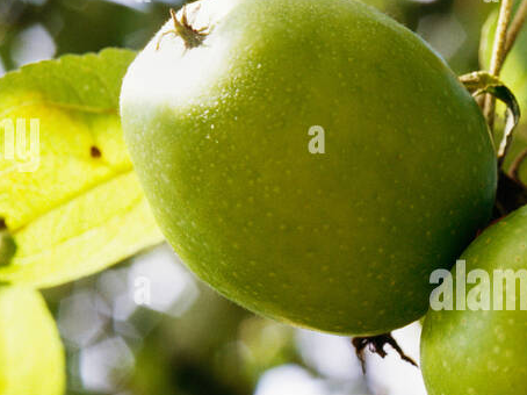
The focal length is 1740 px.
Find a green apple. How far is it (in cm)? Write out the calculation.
Location: (308, 156)
Opposite edges: (146, 47), (453, 256)
Size in pixels = √((453 - 146)² + (256 - 47)²) = 371 px
Real size ≈ 5.7 cm
Depth = focal length × real size / size in pixels = 1740 × 5.7 / 371 = 26.7 cm
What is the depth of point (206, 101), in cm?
26.1
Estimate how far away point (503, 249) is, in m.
0.27
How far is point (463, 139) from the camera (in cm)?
27.4
